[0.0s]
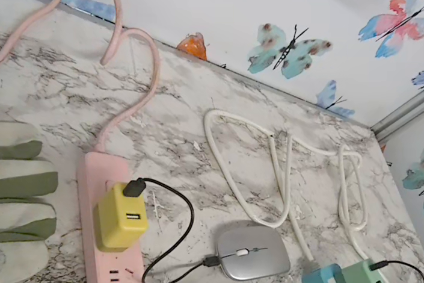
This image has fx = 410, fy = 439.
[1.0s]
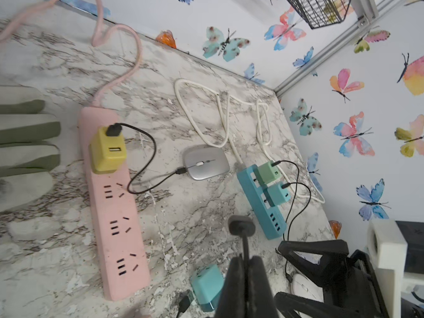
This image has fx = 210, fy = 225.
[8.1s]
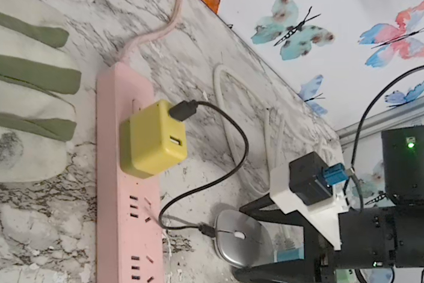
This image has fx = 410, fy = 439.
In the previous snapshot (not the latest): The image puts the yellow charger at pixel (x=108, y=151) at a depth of 238 mm.
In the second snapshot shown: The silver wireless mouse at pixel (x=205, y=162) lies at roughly 413 mm from the camera.
